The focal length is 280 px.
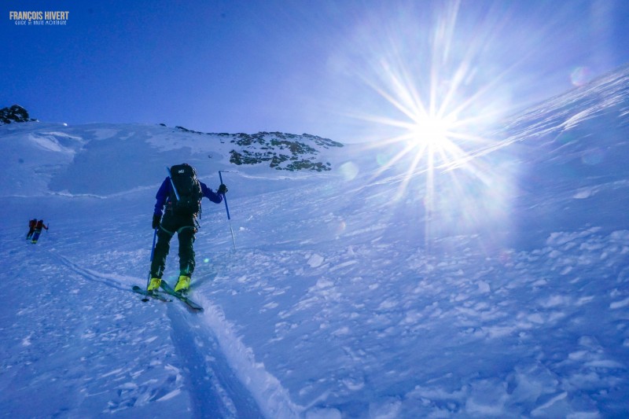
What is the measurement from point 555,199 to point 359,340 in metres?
3.23

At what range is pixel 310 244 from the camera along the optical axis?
5609 millimetres

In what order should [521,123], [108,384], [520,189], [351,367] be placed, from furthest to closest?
[521,123], [520,189], [108,384], [351,367]

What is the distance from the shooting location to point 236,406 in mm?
2281

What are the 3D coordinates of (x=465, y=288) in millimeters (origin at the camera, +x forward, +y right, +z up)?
(2693, 1473, -765)

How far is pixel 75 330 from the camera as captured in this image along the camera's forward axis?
3.84m

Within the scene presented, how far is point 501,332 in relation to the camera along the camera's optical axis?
2066mm

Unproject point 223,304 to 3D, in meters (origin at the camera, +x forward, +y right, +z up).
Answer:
(4.00, -1.31, -1.37)

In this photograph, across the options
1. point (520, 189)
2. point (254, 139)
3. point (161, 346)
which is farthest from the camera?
point (254, 139)

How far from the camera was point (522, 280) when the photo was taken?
2494 millimetres

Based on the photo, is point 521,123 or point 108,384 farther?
point 521,123

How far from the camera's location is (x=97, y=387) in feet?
8.47

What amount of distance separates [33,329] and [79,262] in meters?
5.40

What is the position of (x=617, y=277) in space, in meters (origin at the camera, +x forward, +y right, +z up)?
(2.07, 2.27, -0.51)

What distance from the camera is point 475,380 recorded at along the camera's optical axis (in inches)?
69.7

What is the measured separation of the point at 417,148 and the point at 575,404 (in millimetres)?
27936

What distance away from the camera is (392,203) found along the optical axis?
673 centimetres

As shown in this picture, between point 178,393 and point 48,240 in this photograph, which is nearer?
point 178,393

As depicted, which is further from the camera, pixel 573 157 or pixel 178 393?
pixel 573 157

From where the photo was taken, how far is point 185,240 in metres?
5.34

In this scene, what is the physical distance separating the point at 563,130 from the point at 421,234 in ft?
17.5

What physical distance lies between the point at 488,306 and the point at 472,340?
1.42 ft

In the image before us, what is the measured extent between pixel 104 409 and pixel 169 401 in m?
0.57
